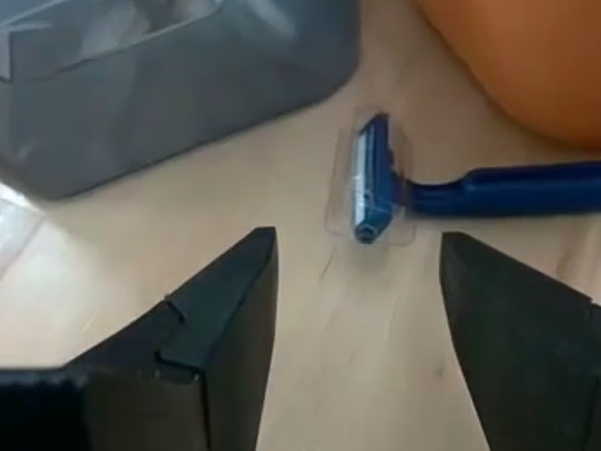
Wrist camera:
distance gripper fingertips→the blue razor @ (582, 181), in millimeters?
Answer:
It measures 67 mm.
